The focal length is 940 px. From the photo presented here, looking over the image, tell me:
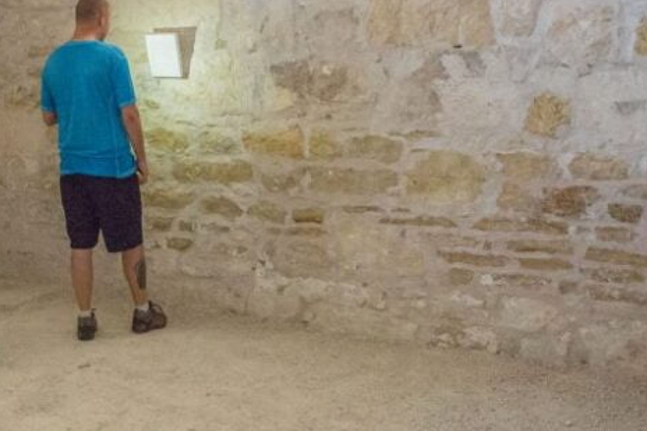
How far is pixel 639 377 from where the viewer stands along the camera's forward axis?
4.26 meters

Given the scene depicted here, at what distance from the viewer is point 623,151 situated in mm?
4203

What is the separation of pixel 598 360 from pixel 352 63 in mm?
1777

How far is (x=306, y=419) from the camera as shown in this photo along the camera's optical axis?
11.8 feet

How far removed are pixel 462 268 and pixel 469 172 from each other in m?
0.45

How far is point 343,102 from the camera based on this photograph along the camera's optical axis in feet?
14.9

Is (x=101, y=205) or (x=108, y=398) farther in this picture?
(x=101, y=205)

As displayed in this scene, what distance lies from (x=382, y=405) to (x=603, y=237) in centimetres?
128

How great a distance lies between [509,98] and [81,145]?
196cm

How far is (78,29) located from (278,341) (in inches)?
68.5

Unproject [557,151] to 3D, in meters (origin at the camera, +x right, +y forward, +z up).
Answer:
(1.03, 4.27, 0.28)

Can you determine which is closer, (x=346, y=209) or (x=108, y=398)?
(x=108, y=398)

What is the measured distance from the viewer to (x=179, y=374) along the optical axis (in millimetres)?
4012

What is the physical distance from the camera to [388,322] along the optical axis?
15.1ft

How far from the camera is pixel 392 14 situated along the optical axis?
4416 mm

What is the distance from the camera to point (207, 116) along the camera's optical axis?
476 cm

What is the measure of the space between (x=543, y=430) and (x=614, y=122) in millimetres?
1411

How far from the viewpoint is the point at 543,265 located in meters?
4.35

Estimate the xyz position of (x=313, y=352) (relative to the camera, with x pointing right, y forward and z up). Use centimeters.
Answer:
(-5, 441, -65)

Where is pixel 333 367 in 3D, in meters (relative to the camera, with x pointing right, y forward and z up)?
(0.04, 4.21, -0.69)

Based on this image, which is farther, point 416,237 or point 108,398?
point 416,237
